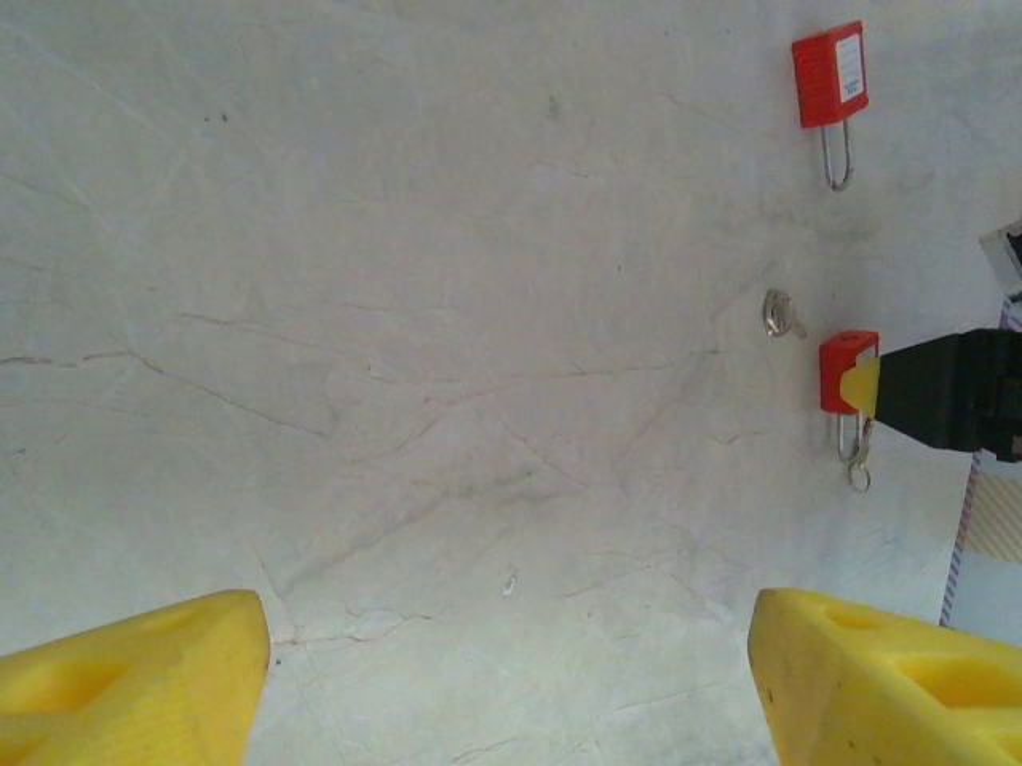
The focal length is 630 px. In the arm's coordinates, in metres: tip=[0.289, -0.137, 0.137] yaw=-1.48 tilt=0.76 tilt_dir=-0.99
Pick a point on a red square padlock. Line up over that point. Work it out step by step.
Red square padlock: pixel (827, 56)
Going straight down, the gripper lands at: (245, 470)
Error right in the image ≈ 0.291 m
Error up in the image ≈ 0.174 m
Image right, in the arm's axes = (cos(yaw), sin(yaw)) = (cos(-1.48), sin(-1.48)) = (0.091, -0.996)
Image up, in the arm's axes = (-sin(yaw), cos(yaw)) = (0.996, 0.091)
Move = error right × image right + error up × image up = 0.291 × (0.091, -0.996) + 0.174 × (0.996, 0.091) = (0.200, -0.274) m
Goal = tip + move = (0.289, -0.137) + (0.200, -0.274) = (0.489, -0.411) m
Length of the move = √(0.200² + (-0.274)²) = 0.339 m
Lined up to begin with (within 0.02 m)? 0.339 ≥ 0.02, so no
